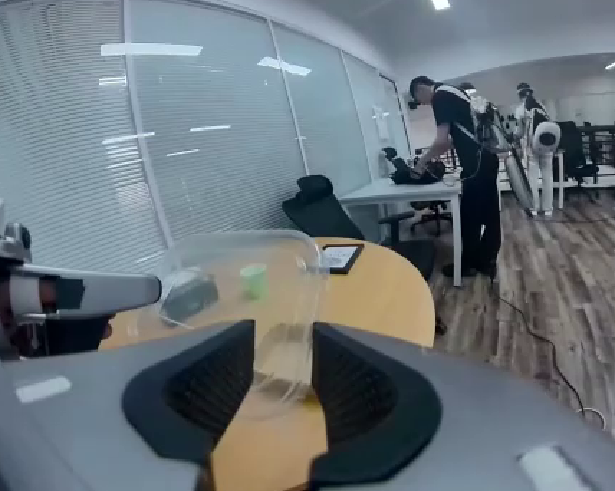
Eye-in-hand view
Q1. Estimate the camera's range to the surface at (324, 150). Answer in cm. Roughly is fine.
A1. 177 cm

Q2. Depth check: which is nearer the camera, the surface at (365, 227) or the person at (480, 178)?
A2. the person at (480, 178)

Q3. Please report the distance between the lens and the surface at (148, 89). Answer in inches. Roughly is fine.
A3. 29 in

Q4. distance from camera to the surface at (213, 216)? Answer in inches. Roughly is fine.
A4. 44 in

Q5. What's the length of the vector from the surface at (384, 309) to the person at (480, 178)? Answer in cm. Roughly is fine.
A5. 138 cm

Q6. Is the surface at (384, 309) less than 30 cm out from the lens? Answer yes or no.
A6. no

